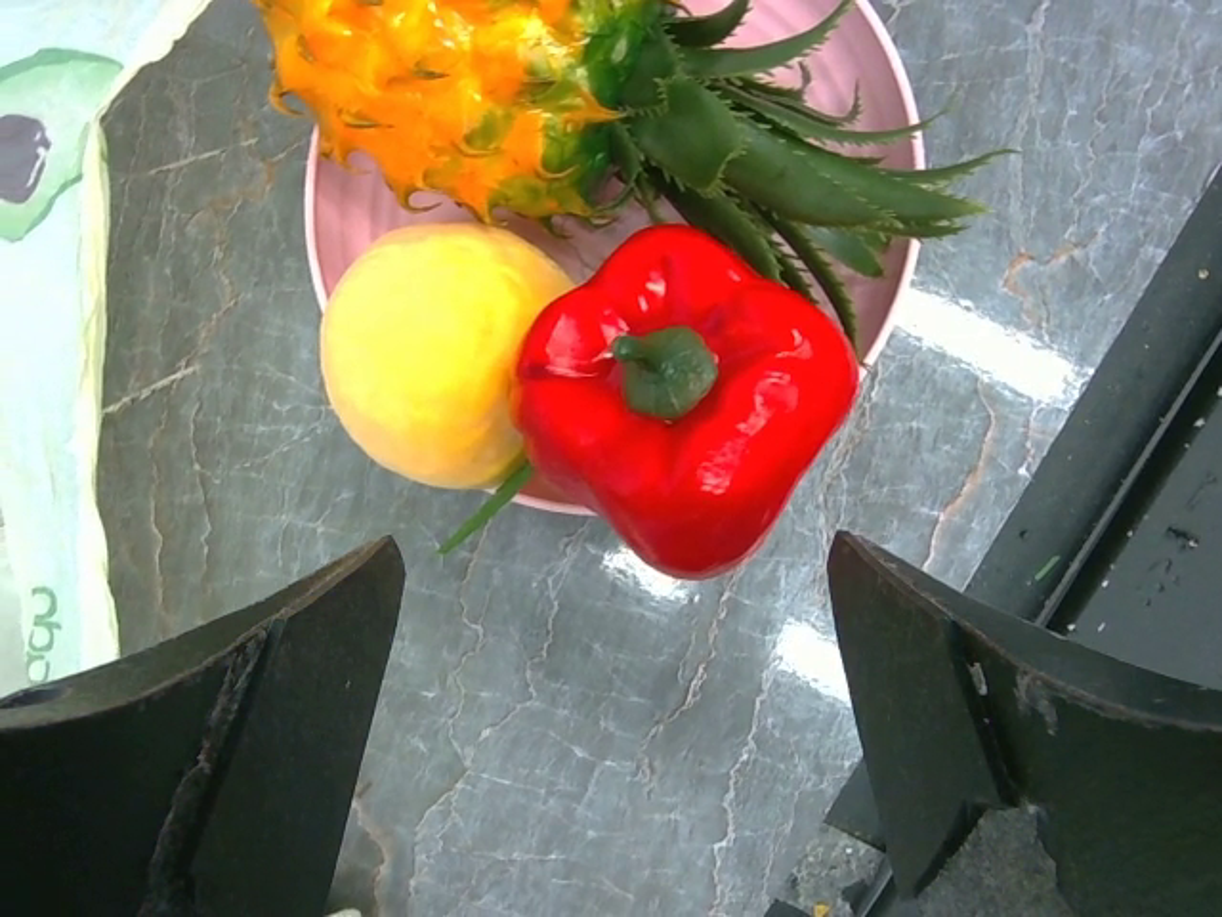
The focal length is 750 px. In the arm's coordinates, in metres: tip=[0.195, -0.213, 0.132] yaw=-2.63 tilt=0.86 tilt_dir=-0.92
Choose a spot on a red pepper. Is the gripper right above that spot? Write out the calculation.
Red pepper: at (684, 383)
Where the gripper would land: (622, 547)
Offset right in the image ~ 0.013 m
Offset up in the image ~ 0.035 m
Image right, in the arm's axes = (cos(yaw), sin(yaw)) = (cos(-2.63), sin(-2.63)) = (-0.872, -0.490)
Image up, in the arm's axes = (-sin(yaw), cos(yaw)) = (0.490, -0.872)
Move = offset right * image right + offset up * image up = 0.013 * (-0.872, -0.490) + 0.035 * (0.490, -0.872) = (0.006, -0.037) m
Target = tip + move = (0.195, -0.213) + (0.006, -0.037) = (0.201, -0.250) m
Length of the move = sqrt(0.006**2 + (-0.037)**2) = 0.037 m
Lined up (within 0.02 m)? 0.037 >= 0.02, so no
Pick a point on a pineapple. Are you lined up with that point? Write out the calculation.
Pineapple: at (489, 104)
Where the gripper would land: (622, 547)
Offset right in the image ~ -0.035 m
Offset up in the image ~ 0.103 m
Image right, in the arm's axes = (cos(yaw), sin(yaw)) = (cos(-2.63), sin(-2.63)) = (-0.872, -0.490)
Image up, in the arm's axes = (-sin(yaw), cos(yaw)) = (0.490, -0.872)
Move = offset right * image right + offset up * image up = -0.035 * (-0.872, -0.490) + 0.103 * (0.490, -0.872) = (0.081, -0.073) m
Target = tip + move = (0.195, -0.213) + (0.081, -0.073) = (0.276, -0.286) m
Length of the move = sqrt(0.081**2 + (-0.073)**2) = 0.109 m
Lined up (within 0.02 m)? 0.109 >= 0.02, so no
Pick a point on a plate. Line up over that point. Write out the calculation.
Plate: at (354, 209)
Where the gripper would land: (622, 547)
Offset right in the image ~ -0.111 m
Offset up in the image ~ 0.105 m
Image right, in the arm's axes = (cos(yaw), sin(yaw)) = (cos(-2.63), sin(-2.63)) = (-0.872, -0.490)
Image up, in the arm's axes = (-sin(yaw), cos(yaw)) = (0.490, -0.872)
Move = offset right * image right + offset up * image up = -0.111 * (-0.872, -0.490) + 0.105 * (0.490, -0.872) = (0.148, -0.037) m
Target = tip + move = (0.195, -0.213) + (0.148, -0.037) = (0.343, -0.250) m
Length of the move = sqrt(0.148**2 + (-0.037)**2) = 0.153 m
Lined up before the move (within 0.02 m)? 0.153 >= 0.02, so no
